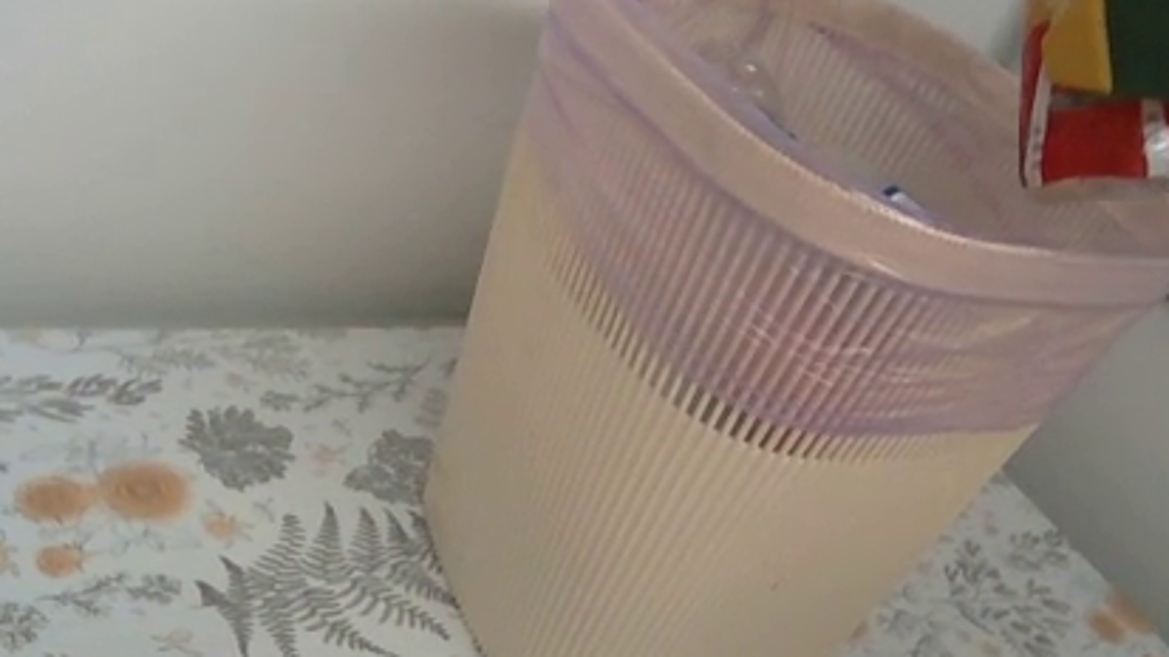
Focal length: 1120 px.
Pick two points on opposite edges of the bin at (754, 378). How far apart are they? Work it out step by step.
Real size ≈ 38.1 cm
Edges: (470, 631), (930, 24)
Apparent size = √((930 − 470)² + (631 − 24)²) = 762 px
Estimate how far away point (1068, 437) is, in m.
0.961
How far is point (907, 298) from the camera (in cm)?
34.8
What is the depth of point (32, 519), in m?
0.508
